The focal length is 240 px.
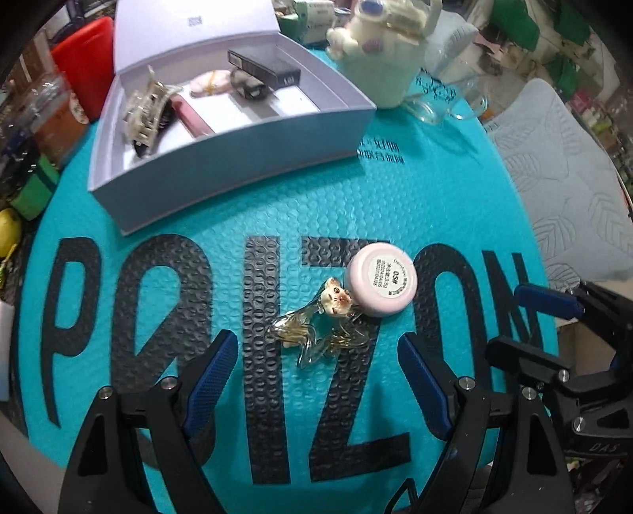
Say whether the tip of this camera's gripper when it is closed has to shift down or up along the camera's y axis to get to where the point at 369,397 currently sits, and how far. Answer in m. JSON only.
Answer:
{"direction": "down", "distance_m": 0.052}

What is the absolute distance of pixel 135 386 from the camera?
11.5cm

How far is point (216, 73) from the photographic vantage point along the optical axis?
0.692ft

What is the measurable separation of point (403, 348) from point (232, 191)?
0.161 metres

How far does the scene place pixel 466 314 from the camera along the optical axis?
0.585 ft

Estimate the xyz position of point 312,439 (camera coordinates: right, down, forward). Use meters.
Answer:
(-0.002, 0.109, 0.127)

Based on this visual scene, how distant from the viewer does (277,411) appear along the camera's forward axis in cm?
13.0

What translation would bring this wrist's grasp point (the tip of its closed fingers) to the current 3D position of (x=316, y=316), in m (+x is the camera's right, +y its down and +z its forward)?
(0.001, -0.006, 0.011)

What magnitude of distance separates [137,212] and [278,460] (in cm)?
19.4

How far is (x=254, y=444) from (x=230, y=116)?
281mm

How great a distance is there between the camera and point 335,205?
18.7 centimetres

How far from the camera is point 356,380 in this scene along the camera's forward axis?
0.146m

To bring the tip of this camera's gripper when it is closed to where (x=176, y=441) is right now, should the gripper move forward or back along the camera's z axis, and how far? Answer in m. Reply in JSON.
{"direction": "back", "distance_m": 0.085}

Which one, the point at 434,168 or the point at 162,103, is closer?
the point at 162,103

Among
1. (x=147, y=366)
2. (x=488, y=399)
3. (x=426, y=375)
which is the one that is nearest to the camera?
(x=488, y=399)

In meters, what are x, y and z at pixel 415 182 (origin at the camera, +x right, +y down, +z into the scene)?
(0.100, -0.084, 0.216)

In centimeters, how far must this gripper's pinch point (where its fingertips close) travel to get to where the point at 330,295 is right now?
2.2

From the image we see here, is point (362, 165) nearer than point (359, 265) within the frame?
No

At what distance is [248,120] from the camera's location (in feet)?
0.666

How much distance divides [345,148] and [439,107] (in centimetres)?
17.9

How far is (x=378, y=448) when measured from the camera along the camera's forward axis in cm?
12.9

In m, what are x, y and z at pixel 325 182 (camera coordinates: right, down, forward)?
(0.008, -0.071, 0.194)

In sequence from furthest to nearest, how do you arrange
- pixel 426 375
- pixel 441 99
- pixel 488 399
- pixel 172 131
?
pixel 441 99 → pixel 172 131 → pixel 426 375 → pixel 488 399

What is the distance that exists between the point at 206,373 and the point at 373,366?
0.112 m

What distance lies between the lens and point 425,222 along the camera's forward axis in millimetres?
201

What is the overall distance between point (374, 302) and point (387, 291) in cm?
1.2
